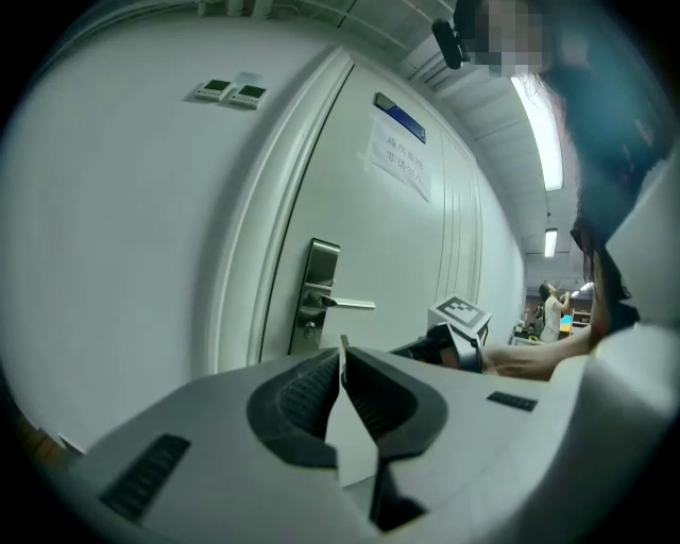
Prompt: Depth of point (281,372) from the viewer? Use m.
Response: 0.068

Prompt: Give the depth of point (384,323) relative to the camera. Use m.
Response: 0.440

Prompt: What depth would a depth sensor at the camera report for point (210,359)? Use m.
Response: 0.237

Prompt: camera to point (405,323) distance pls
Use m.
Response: 0.479

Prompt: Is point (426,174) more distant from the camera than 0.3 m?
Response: Yes

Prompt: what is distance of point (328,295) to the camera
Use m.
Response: 0.354

